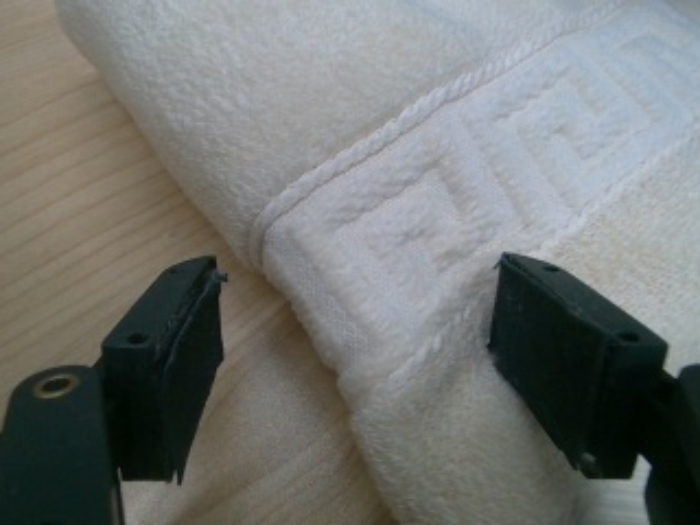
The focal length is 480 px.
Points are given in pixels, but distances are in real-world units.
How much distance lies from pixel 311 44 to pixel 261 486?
0.104 m

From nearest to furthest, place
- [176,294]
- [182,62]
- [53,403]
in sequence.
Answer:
[53,403] < [176,294] < [182,62]

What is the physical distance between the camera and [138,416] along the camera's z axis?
6.4cm

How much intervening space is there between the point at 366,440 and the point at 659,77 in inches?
5.06

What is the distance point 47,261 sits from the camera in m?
0.124

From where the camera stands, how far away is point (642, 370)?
6.8cm

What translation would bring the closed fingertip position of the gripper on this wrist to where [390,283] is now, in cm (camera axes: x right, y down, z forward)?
(0.7, -0.3, -2.5)

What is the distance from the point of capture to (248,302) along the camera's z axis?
0.415 ft

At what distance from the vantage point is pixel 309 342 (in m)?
0.123

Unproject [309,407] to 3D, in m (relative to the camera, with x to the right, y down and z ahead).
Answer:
(-0.010, 0.035, 0.115)

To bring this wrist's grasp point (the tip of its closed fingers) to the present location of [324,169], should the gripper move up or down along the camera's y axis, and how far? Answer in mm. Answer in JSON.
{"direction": "up", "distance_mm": 24}

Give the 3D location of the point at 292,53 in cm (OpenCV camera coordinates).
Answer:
(-1.4, -5.0, 11.2)

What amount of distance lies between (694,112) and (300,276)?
120 mm

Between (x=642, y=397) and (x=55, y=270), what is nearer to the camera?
(x=642, y=397)

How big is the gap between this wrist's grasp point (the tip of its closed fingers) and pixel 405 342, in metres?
0.030

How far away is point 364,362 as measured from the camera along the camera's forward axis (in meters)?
0.084

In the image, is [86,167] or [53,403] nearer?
[53,403]

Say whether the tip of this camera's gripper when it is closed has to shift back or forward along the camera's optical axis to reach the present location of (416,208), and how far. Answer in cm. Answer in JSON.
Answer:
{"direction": "back", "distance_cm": 2.0}

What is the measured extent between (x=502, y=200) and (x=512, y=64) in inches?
1.50

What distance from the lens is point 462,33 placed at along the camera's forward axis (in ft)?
0.402

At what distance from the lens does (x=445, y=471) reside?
0.082m

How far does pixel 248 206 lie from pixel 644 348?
0.217 ft

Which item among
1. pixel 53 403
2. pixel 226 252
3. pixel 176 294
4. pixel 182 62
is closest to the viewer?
pixel 53 403

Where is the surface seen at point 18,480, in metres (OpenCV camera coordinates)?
(-0.034, 0.022, 0.045)

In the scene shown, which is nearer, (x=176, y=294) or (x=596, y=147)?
(x=176, y=294)

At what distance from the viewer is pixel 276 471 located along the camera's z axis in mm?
107
